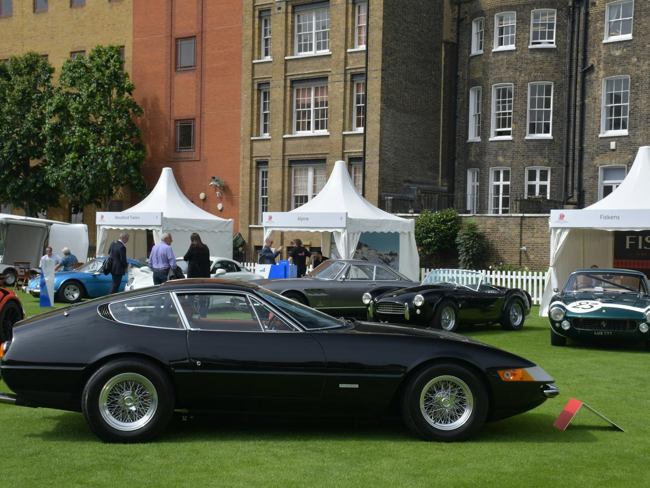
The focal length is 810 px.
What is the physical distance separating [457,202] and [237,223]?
382 inches

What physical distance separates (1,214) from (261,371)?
2411 cm

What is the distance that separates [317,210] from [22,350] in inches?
708

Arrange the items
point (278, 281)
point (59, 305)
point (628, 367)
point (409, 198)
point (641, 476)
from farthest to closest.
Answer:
point (409, 198), point (59, 305), point (278, 281), point (628, 367), point (641, 476)

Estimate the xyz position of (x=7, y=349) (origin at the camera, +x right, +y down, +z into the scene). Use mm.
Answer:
(-2624, 874, 6734)

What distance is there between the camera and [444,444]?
22.3 feet

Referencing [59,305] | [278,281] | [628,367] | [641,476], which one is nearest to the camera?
[641,476]

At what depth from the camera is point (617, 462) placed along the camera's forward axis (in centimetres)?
640

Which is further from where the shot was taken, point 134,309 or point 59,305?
point 59,305

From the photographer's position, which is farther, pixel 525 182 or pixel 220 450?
pixel 525 182

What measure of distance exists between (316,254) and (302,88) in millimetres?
13095

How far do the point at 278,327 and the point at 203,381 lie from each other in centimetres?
77

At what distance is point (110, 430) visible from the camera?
662cm

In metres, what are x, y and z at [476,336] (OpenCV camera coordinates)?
(2.89, 1.77, 15.40)

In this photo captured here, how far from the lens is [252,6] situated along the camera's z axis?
117 ft

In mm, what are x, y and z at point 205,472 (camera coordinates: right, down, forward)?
(-866, 1651, 5880)

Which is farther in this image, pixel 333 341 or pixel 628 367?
pixel 628 367

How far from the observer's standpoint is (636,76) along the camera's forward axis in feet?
99.7

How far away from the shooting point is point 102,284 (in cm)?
2223

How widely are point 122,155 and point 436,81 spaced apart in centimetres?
1433

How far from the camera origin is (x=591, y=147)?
31.5 metres

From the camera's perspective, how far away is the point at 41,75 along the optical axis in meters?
39.2

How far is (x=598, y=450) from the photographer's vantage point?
6.77m
